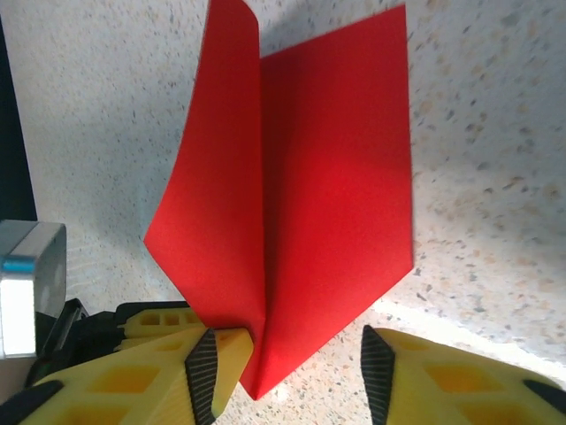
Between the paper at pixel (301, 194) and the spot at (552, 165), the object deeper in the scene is the paper at pixel (301, 194).
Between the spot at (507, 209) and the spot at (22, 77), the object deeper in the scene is the spot at (22, 77).
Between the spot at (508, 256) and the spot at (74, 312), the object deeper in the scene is the spot at (74, 312).
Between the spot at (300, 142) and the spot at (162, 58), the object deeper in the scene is the spot at (162, 58).
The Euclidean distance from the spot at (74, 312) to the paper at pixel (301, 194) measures 15.2 centimetres.
